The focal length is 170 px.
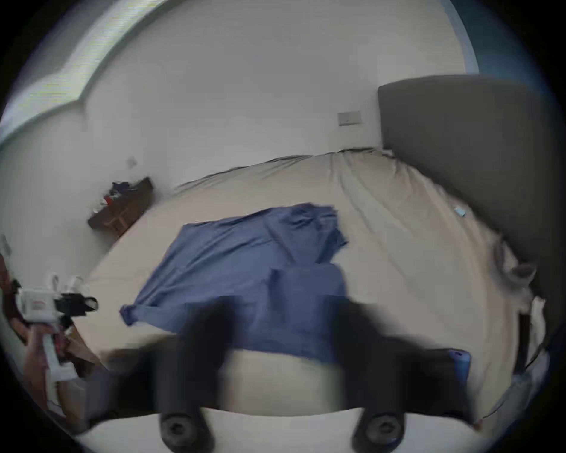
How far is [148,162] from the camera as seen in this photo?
52.03 inches

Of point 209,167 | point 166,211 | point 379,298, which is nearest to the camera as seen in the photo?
point 379,298

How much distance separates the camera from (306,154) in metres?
1.249

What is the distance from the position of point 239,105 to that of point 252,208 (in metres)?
0.902

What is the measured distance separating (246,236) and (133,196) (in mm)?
1539

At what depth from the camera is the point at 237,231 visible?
0.579 metres

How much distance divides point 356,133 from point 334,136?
0.592 ft

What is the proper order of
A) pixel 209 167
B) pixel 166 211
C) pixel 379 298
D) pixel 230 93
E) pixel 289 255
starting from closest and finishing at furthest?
pixel 379 298 → pixel 289 255 → pixel 230 93 → pixel 166 211 → pixel 209 167

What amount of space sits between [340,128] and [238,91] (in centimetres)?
81.4

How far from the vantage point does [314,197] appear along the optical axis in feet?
2.252

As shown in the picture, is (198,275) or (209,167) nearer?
(198,275)

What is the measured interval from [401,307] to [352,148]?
1.242m

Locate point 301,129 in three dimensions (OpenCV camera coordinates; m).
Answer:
(0.143, -0.722, 1.135)

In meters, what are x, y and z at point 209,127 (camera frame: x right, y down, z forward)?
(-0.587, -0.798, 1.144)

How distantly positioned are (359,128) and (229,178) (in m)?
1.086

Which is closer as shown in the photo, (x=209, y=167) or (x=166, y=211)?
(x=166, y=211)

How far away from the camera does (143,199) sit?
1.343m

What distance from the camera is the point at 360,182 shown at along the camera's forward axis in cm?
70.4

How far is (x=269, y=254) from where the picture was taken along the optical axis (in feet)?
1.508

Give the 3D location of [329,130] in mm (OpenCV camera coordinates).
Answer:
(347, -720, 1116)

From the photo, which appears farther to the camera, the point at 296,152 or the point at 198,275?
the point at 296,152

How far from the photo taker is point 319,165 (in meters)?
1.033

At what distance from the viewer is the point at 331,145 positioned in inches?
46.69
